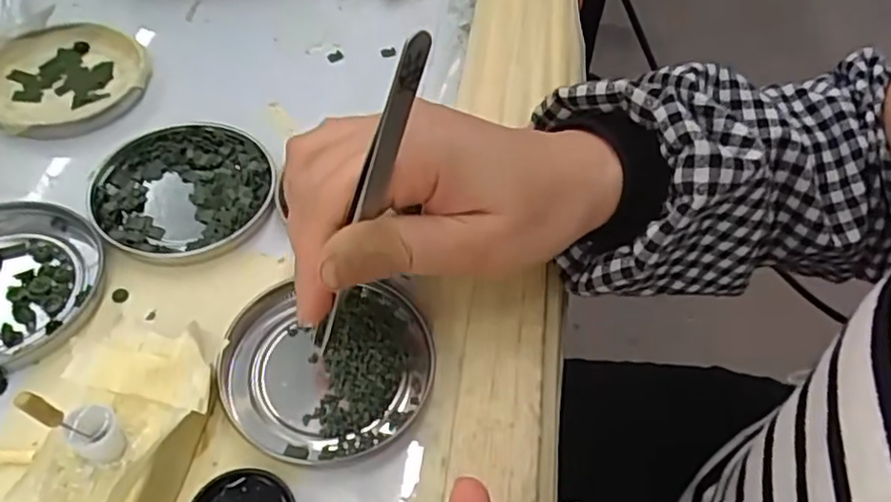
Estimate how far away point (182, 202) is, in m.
0.301
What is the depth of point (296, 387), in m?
0.253
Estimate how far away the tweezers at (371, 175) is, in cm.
22.6
